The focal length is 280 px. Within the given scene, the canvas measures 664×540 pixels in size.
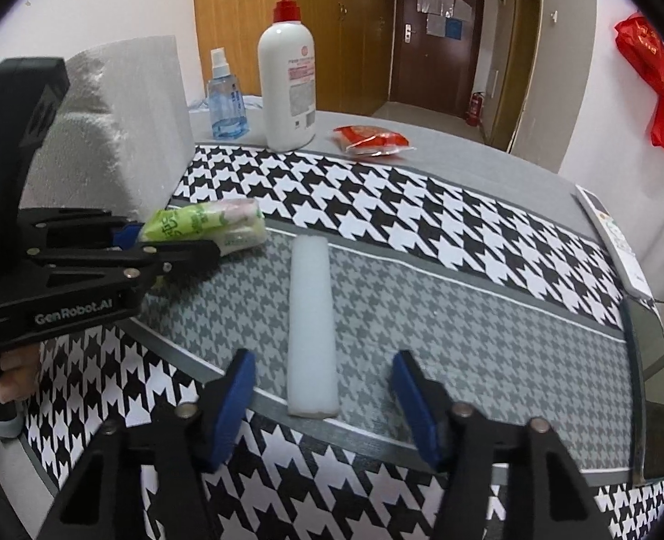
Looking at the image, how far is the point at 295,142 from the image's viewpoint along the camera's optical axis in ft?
0.935

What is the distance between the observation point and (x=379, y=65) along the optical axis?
239.3cm

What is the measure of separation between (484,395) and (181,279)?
0.628 feet

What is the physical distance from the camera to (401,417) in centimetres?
11.3

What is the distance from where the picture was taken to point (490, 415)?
0.361 feet

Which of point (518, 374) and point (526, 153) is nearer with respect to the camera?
point (518, 374)

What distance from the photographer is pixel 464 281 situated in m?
0.168

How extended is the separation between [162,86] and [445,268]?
27.6 centimetres

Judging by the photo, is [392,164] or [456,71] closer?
[392,164]

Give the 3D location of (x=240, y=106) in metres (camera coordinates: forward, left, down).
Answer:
(0.313, 0.118, -0.218)

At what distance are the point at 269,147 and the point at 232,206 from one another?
0.171 m

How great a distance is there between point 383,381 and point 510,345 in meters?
0.081

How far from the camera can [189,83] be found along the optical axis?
1.175 meters

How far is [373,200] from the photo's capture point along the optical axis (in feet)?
0.740

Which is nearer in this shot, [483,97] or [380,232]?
[380,232]

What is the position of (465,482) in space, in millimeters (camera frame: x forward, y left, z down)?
(46, -32, 48)

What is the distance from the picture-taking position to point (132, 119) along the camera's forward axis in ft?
0.477

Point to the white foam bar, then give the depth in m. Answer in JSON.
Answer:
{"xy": [312, 332], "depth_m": 0.131}
